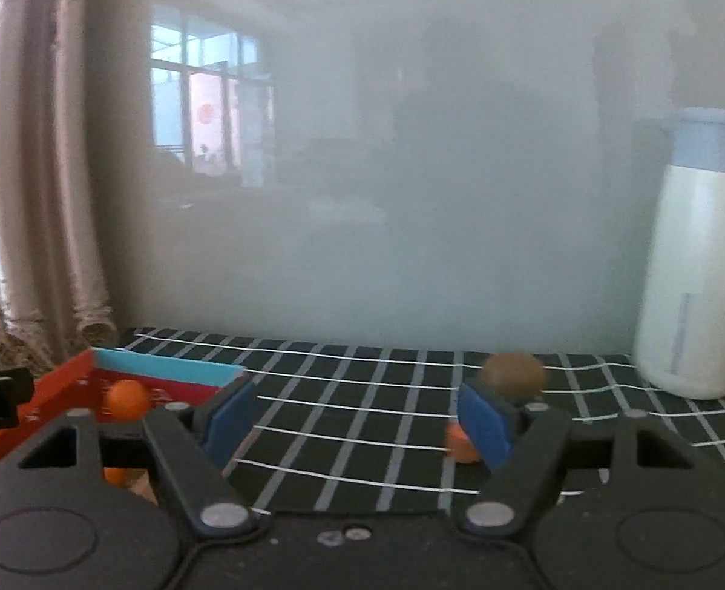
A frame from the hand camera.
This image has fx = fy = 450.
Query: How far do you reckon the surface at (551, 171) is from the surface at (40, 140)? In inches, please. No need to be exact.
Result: 27 inches.
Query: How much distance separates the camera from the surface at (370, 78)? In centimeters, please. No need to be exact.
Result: 46 centimeters.
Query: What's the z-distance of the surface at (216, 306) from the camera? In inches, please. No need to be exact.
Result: 23 inches.
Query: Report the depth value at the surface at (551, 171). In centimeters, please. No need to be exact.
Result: 44 centimeters.
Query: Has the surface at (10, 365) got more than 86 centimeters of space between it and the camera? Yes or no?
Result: No.
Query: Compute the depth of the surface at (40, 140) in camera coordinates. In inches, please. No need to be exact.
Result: 20 inches.
